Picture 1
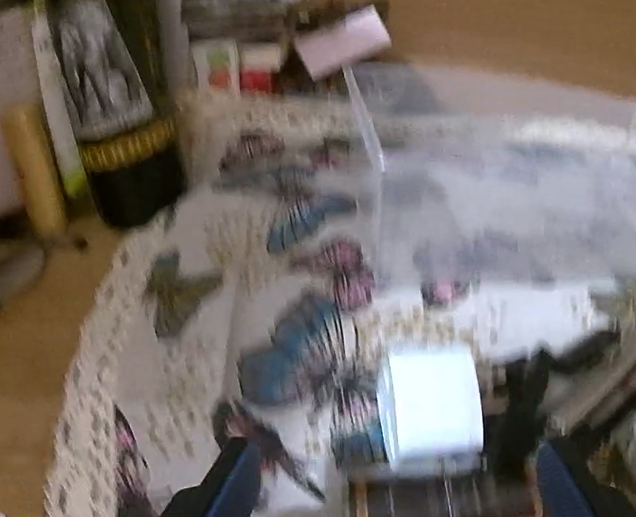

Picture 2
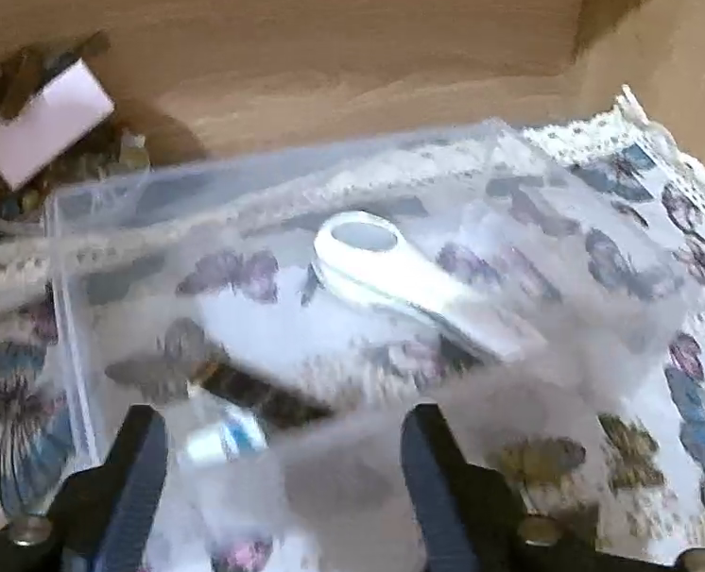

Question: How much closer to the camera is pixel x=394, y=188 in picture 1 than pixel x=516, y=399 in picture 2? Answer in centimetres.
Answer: 3.0 cm

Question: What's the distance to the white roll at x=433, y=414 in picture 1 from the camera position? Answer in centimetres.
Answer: ~13.3 cm

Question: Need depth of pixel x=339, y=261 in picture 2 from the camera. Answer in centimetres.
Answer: ~28.3 cm

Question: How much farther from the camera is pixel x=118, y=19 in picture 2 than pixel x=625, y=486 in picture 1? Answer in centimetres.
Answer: 18.8 cm

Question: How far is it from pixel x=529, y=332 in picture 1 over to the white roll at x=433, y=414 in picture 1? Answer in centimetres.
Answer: ~9.0 cm

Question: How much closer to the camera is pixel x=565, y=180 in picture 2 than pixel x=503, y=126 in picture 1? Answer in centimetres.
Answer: 7.2 cm

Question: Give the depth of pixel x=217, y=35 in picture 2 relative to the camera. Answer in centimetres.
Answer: ~35.2 cm

